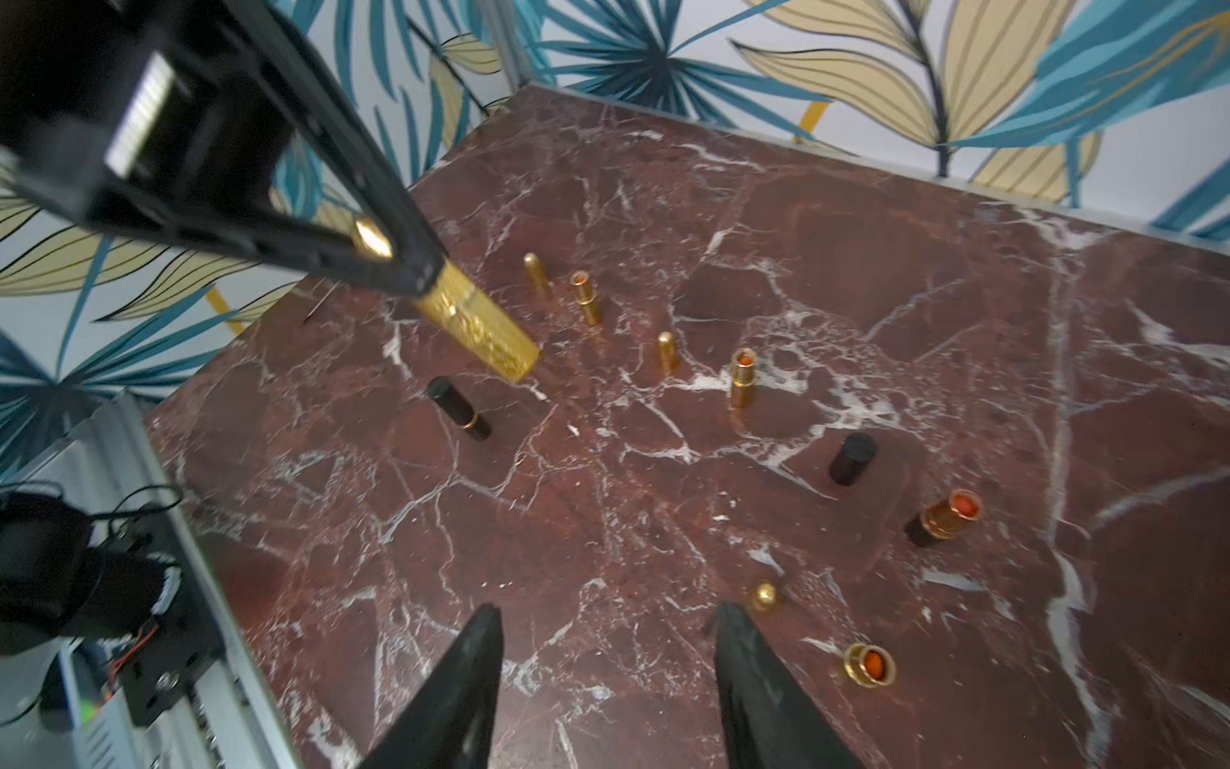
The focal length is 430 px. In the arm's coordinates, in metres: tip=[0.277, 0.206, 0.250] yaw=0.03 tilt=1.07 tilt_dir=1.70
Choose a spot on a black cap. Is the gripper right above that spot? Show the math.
Black cap: at (856, 455)
Going straight down, the gripper lands at: (668, 671)
Offset right in the image ≈ 0.136 m
Offset up in the image ≈ 0.112 m
Image right, in the arm's axes = (cos(yaw), sin(yaw)) = (cos(0.03), sin(0.03)) = (1.000, 0.030)
Image up, in the arm's axes = (-sin(yaw), cos(yaw)) = (-0.030, 1.000)
Move = offset right × image right + offset up × image up = 0.136 × (1.000, 0.030) + 0.112 × (-0.030, 1.000) = (0.133, 0.116) m
Goal = tip + move = (0.277, 0.206) + (0.133, 0.116) = (0.410, 0.322) m
Distance to move = √(0.133² + 0.116²) = 0.176 m
Lined up (within 0.02 m)? 0.176 ≥ 0.02, so no
